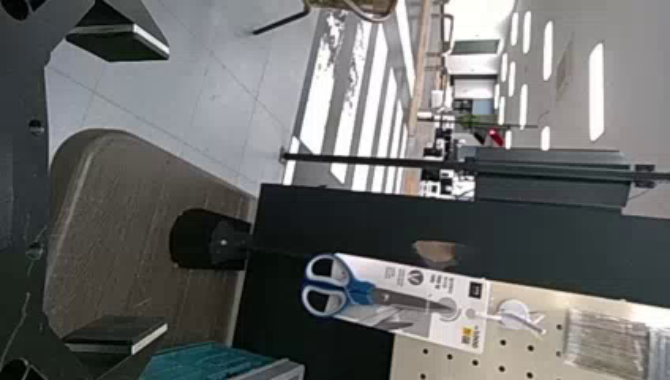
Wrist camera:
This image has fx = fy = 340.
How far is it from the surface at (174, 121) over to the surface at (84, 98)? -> 36.7 centimetres
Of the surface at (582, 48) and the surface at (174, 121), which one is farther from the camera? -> The surface at (582, 48)
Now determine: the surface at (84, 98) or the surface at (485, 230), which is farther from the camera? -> The surface at (84, 98)
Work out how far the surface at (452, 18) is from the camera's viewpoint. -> 483.8 centimetres
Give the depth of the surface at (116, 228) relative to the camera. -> 35.0 centimetres
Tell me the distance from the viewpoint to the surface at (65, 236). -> 30.5 centimetres
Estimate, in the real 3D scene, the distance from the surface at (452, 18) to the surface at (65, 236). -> 550.7 centimetres
